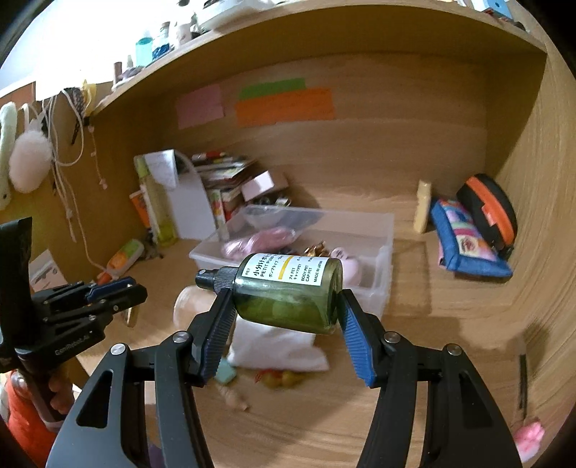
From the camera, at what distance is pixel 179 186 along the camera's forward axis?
417 millimetres

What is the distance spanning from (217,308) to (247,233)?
1.031 feet

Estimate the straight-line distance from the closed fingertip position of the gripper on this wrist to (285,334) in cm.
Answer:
8.1

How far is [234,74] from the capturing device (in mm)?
367

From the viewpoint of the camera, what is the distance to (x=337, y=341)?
22.9cm

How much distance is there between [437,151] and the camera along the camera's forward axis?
0.321 meters

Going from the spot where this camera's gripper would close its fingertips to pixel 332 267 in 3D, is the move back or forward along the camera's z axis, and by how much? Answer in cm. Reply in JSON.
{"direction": "back", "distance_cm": 2.6}

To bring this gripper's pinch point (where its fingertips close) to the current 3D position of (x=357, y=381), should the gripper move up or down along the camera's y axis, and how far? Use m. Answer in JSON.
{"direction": "down", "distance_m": 0.105}

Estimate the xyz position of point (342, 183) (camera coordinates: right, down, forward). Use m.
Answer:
(0.118, -0.115, 0.431)

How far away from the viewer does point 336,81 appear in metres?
0.324

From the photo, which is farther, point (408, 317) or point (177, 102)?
point (177, 102)

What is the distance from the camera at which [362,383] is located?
0.178 metres

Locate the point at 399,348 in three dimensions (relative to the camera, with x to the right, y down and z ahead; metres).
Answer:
(0.040, 0.038, 0.064)

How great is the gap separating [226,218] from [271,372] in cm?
32.3

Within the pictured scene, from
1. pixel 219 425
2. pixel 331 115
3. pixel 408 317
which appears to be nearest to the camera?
pixel 219 425

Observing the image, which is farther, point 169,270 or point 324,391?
point 169,270

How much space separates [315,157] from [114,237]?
487 millimetres

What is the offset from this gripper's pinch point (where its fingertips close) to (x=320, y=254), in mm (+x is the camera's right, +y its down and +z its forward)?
(45, -18, 149)

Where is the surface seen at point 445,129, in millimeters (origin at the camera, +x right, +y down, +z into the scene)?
(297, -203, 292)

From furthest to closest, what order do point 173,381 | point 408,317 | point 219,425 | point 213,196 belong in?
point 213,196 → point 408,317 → point 219,425 → point 173,381

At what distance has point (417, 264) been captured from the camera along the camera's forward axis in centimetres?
30.9

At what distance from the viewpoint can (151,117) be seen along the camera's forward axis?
0.452 m

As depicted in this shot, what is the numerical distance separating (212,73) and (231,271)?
42.1 centimetres

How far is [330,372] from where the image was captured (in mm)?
196

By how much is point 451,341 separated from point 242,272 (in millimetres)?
251

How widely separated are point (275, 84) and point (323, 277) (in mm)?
417

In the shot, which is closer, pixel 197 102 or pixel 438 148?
pixel 438 148
